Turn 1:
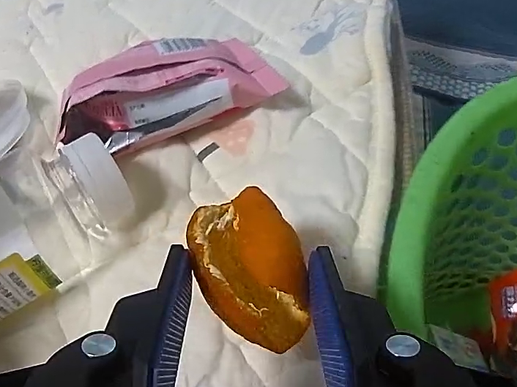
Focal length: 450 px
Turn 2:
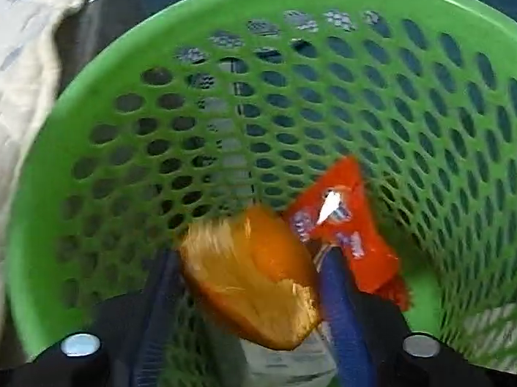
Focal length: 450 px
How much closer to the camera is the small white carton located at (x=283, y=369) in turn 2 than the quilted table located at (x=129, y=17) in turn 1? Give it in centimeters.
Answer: 6.9
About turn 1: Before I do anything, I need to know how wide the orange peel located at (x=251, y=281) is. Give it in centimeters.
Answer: 3.1
